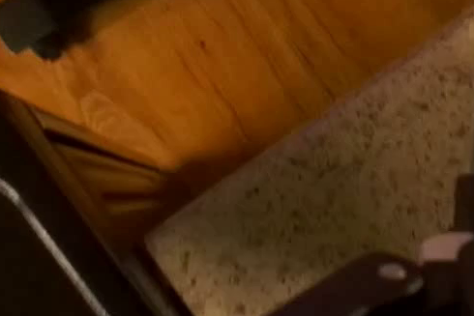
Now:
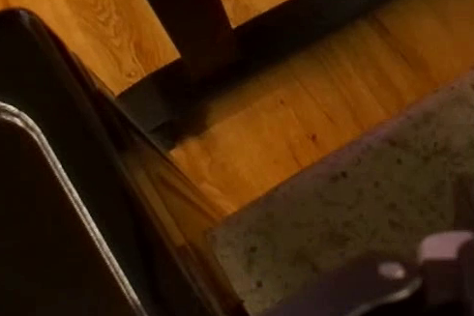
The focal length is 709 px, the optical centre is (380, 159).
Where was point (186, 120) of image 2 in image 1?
[70, 28]
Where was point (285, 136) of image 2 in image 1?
[173, 42]
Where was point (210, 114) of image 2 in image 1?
[94, 21]
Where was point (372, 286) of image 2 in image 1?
on the gripper
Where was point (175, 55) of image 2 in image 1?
out of view
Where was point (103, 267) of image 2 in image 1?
[80, 295]
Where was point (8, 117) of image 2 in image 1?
out of view
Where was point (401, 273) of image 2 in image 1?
on the gripper
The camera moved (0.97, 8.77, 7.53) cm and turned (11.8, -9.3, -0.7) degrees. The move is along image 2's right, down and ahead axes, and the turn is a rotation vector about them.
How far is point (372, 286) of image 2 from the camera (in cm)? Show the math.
Match in image 1: it moves with the camera, so can't triangulate
Estimated depth ~ 11.5 cm
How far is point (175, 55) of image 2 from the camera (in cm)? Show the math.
Match in image 1: out of view, so can't triangulate
Estimated depth ~ 116.1 cm
